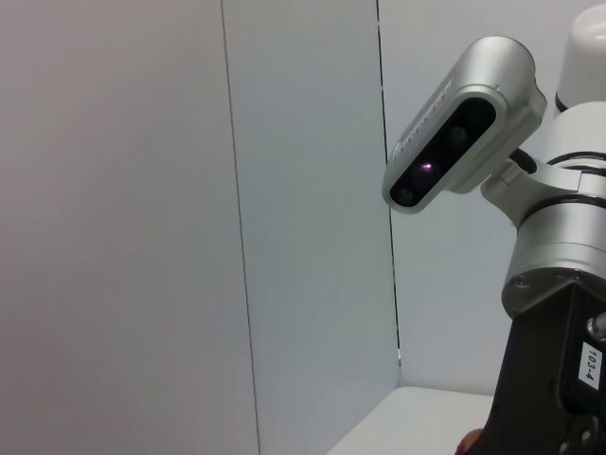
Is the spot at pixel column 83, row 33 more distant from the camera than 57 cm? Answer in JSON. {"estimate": false}
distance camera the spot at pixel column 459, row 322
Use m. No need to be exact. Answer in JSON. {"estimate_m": 0.90}
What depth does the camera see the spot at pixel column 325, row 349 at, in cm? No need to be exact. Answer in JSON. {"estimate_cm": 74}
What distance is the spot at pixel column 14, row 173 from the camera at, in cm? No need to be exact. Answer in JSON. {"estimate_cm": 38}
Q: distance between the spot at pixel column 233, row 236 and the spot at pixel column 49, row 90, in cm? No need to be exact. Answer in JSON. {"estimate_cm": 23}
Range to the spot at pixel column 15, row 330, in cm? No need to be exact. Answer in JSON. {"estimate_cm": 38}
